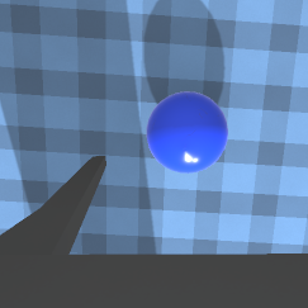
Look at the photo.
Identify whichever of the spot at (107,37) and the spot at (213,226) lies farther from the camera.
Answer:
spot at (213,226)
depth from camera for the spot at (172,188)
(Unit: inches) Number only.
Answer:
10.5
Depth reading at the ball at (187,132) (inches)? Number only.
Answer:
8.2
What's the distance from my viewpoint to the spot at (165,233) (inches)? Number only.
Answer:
11.0
